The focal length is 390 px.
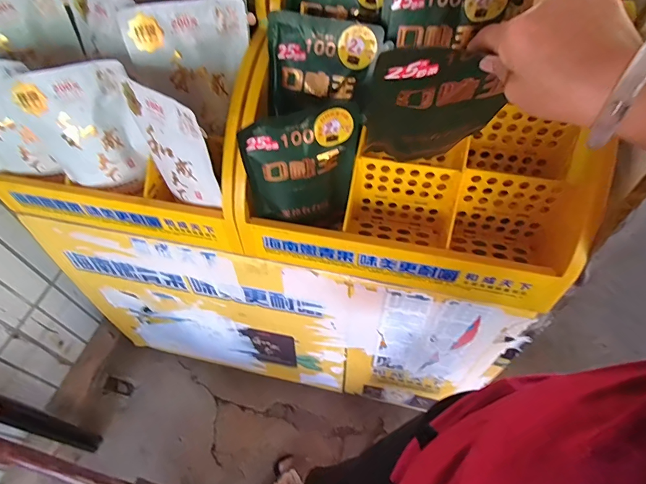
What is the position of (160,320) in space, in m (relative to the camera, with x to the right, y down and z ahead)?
(-0.442, 0.213, 1.054)

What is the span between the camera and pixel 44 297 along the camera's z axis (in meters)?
1.025

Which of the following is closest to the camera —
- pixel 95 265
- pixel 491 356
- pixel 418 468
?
pixel 418 468

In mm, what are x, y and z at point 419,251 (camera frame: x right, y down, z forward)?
(142, 14, 585)

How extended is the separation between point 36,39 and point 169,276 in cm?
48.7

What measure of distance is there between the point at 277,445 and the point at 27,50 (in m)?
1.109

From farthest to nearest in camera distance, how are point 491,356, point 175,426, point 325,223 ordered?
point 175,426
point 491,356
point 325,223

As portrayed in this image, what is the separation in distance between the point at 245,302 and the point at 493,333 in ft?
1.598

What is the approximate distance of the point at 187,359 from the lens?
130.9 centimetres

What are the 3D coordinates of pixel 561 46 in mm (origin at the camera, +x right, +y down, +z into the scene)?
(151, -124, 254)

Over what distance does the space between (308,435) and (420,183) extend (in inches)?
35.06

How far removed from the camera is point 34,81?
22.05 inches

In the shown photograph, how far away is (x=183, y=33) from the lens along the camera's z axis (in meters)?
0.567

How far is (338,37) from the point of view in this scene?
0.553m

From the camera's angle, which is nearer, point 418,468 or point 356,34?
point 418,468

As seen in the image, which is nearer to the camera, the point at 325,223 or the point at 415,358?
the point at 325,223

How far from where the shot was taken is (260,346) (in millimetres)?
1010

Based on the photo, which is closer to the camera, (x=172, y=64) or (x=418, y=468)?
(x=418, y=468)

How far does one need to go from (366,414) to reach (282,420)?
0.255 meters

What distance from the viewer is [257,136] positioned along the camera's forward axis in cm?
50.7

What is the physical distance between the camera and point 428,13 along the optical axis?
535mm

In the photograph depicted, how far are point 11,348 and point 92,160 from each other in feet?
2.113

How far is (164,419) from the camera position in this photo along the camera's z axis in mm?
1221
